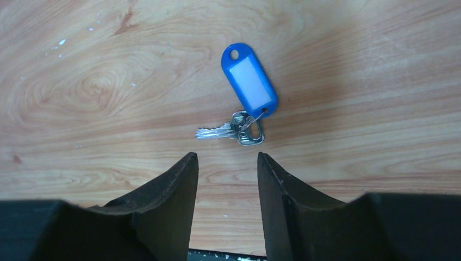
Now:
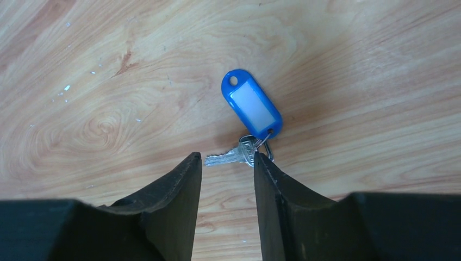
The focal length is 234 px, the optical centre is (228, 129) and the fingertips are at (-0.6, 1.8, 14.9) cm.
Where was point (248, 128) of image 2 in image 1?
[243, 105]
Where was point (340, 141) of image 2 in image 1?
[331, 128]
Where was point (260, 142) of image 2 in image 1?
[253, 120]
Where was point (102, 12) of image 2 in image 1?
out of view
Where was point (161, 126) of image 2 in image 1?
[156, 93]
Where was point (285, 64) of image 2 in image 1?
[288, 43]
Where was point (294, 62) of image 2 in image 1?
[299, 42]
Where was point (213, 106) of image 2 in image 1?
[211, 78]
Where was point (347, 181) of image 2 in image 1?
[332, 169]
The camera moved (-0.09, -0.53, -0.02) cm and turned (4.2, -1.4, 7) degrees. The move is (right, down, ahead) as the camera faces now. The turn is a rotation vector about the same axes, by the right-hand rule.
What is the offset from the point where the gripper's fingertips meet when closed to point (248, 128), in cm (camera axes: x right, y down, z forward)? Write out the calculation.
In image 1: (243, 105)
Lens distortion: small
With the camera's turn undone = (243, 105) rotated by (-4.2, 1.4, -7) degrees = (247, 120)
Parallax in y = 120 - 128 = -8 px, too small to triangulate
Depth: about 14.8 cm
Right of the camera = (x - centre x) * depth / focal length = (248 - 228) * 14.8 / 234 = 1.3 cm
Down from the camera = (y - centre y) * depth / focal length = (128 - 129) * 14.8 / 234 = -0.1 cm
From the fingertips = (right, down, depth) - fingertips = (1.3, -0.1, 14.8) - (-0.6, 1.8, 14.9) = (1.9, -1.9, -0.1) cm
Would the fingertips close on that exact spot? maybe
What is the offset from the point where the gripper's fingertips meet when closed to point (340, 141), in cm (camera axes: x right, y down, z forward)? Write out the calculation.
In image 1: (331, 128)
Lens distortion: small
With the camera's turn undone = (331, 128) rotated by (-4.2, 1.4, -7) degrees = (338, 132)
Parallax in y = 132 - 141 = -9 px, too small to triangulate
Depth: about 13.5 cm
Right of the camera = (x - centre x) * depth / focal length = (340 - 228) * 13.5 / 234 = 6.5 cm
Down from the camera = (y - centre y) * depth / focal length = (141 - 129) * 13.5 / 234 = 0.7 cm
From the fingertips = (right, down, depth) - fingertips = (6.5, 0.7, 13.5) - (-0.6, 1.8, 14.9) = (7.1, -1.1, -1.4) cm
Would the fingertips close on that exact spot? no
